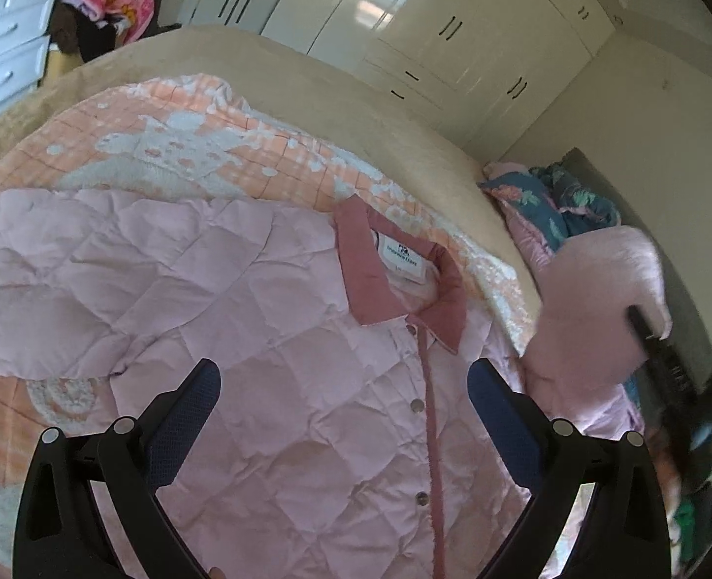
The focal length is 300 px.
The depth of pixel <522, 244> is 38.4 inches.
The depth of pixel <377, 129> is 33.3 inches.
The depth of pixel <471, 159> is 61.6 inches.
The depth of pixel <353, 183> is 19.7 inches.
